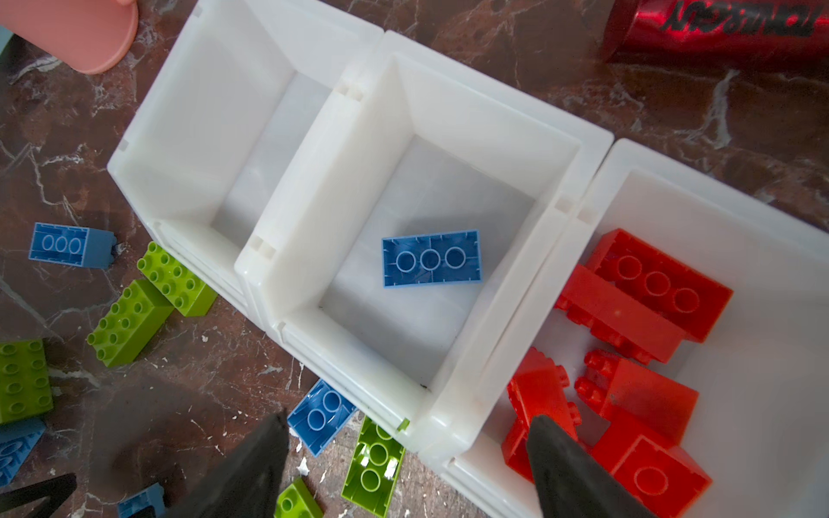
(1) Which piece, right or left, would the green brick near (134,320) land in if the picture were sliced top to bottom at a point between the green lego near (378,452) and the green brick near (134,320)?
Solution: left
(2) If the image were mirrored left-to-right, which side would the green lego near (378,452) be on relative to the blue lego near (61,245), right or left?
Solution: left
